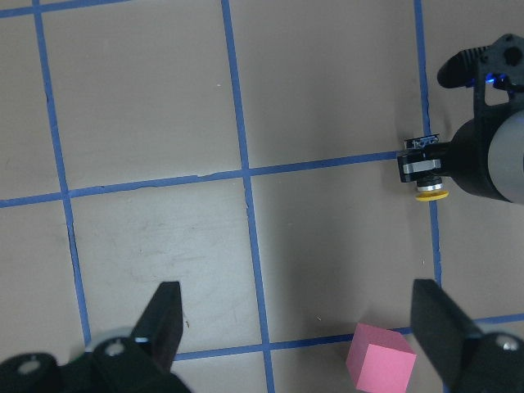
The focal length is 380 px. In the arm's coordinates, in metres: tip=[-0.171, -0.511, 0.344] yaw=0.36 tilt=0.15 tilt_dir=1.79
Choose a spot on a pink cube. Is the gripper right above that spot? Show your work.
Pink cube: pixel (381, 358)
Going straight down, the gripper lands at: (278, 208)
Offset right in the picture ≈ 0.118 m
Offset up in the picture ≈ -0.174 m
Picture right, in the arm's axes = (cos(yaw), sin(yaw)) = (cos(0.36), sin(0.36)) = (0.936, 0.352)
Picture up, in the arm's axes = (-sin(yaw), cos(yaw)) = (-0.352, 0.936)
Move = offset right · picture right + offset up · picture up = 0.118 · (0.936, 0.352) + (-0.174) · (-0.352, 0.936) = (0.172, -0.121) m
New position = tip + move = (-0.171, -0.511) + (0.172, -0.121) = (0.001, -0.632) m
Distance to move = √(0.172² + (-0.121)²) = 0.210 m
Lined up (within 0.02 m)? 0.210 ≥ 0.02, so no
